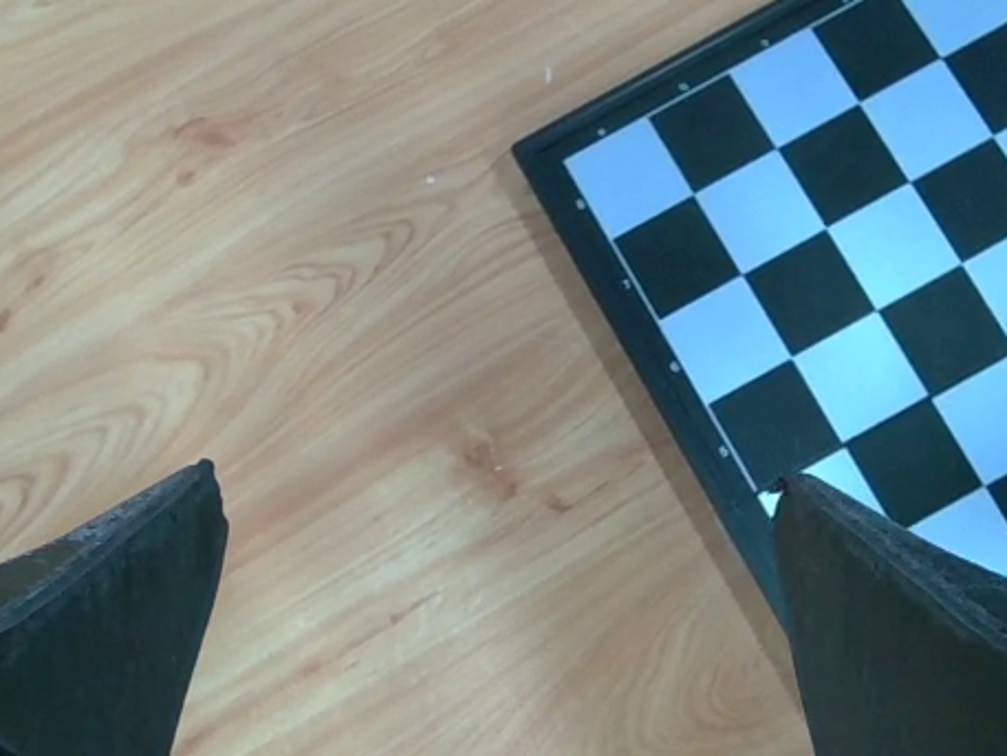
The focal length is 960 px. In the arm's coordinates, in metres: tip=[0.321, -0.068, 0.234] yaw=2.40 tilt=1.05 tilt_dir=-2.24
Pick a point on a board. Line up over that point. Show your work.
Board: pixel (992, 221)
Where the gripper would land: (561, 508)
Offset right in the picture: about 0.158 m
Offset up in the picture: about 0.106 m
Picture right, in the arm's axes = (cos(yaw), sin(yaw)) = (cos(2.40), sin(2.40)) = (-0.737, 0.675)
Picture up, in the arm's axes = (-sin(yaw), cos(yaw)) = (-0.675, -0.737)
Move = offset right * picture right + offset up * picture up = 0.158 * (-0.737, 0.675) + 0.106 * (-0.675, -0.737) = (-0.188, 0.029) m
Target = tip + move = (0.321, -0.068) + (-0.188, 0.029) = (0.133, -0.039) m
Length of the move = sqrt((-0.188)^2 + 0.029^2) = 0.190 m
Lined up before moving (within 0.02 m)? 0.190 >= 0.02, so no
